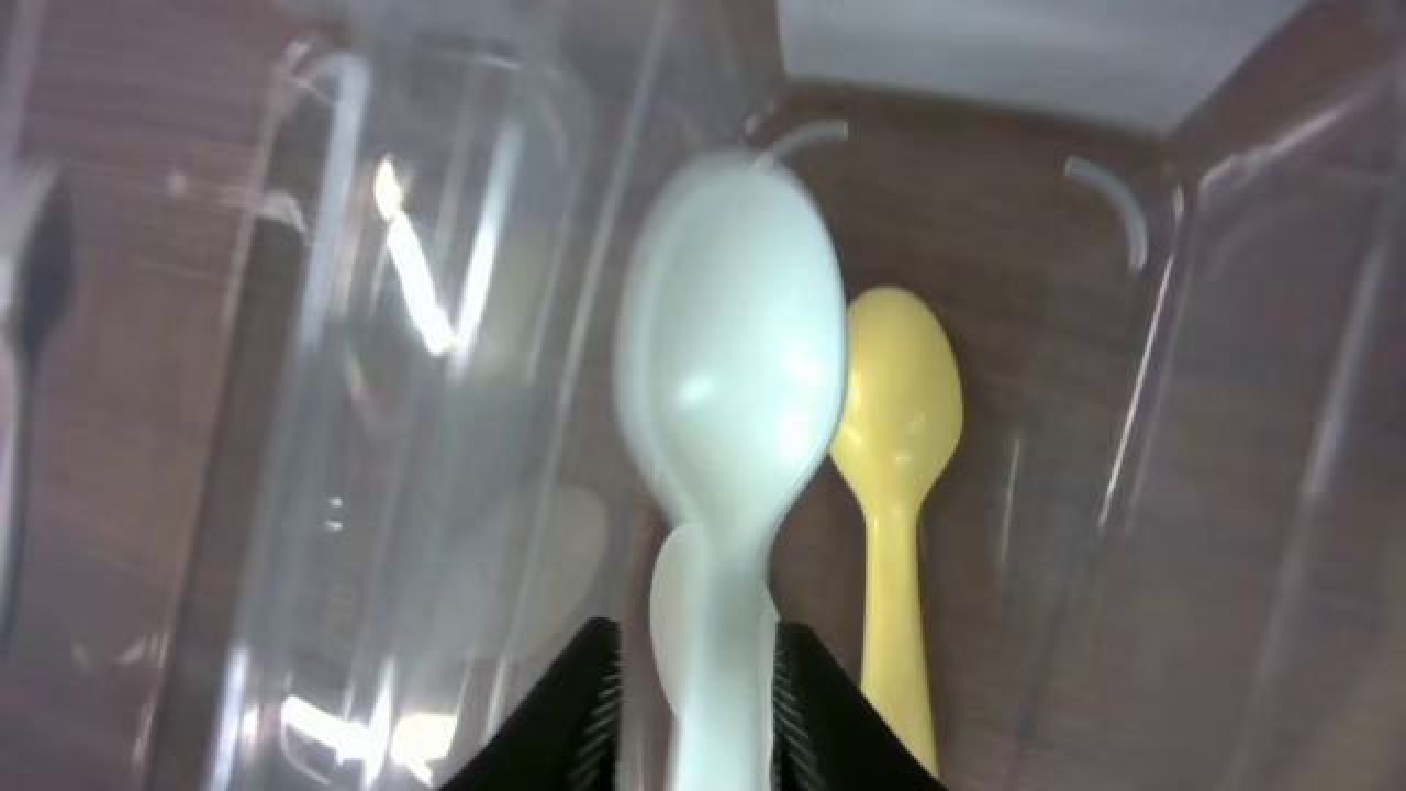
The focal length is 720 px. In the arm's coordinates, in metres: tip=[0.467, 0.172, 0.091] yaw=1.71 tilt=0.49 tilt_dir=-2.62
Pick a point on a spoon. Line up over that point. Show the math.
Spoon: at (901, 425)
Going straight down, the gripper lands at: (767, 530)
Error right in the picture ≈ 0.033 m
Error up in the picture ≈ 0.029 m
Picture right, in the arm's axes = (cos(yaw), sin(yaw)) = (cos(1.71), sin(1.71)) = (-0.139, 0.990)
Picture up, in the arm's axes = (-sin(yaw), cos(yaw)) = (-0.990, -0.139)
Move = error right · picture right + error up · picture up = 0.033 · (-0.139, 0.990) + 0.029 · (-0.990, -0.139) = (-0.033, 0.029) m
New position = tip + move = (0.467, 0.172) + (-0.033, 0.029) = (0.434, 0.201) m
Length of the move = √((-0.033)² + 0.029²) = 0.044 m
Lined up to begin with (within 0.02 m)? 0.044 ≥ 0.02, so no
